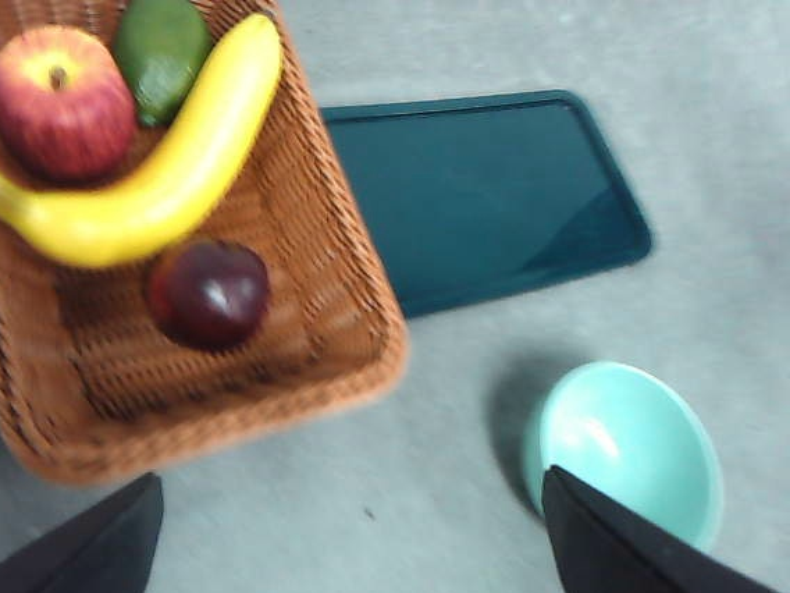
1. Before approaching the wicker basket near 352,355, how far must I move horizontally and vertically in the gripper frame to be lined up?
left: 3 millimetres and down: 62 millimetres
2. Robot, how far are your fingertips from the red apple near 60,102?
276 millimetres
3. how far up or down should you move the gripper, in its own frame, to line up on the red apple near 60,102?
up: 69 millimetres
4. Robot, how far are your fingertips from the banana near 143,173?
271 millimetres
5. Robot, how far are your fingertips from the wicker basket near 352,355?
226 millimetres
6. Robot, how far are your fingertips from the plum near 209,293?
199 millimetres
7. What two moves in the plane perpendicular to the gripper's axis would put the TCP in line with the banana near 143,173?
left: 115 millimetres and up: 33 millimetres
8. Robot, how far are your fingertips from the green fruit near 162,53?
317 millimetres
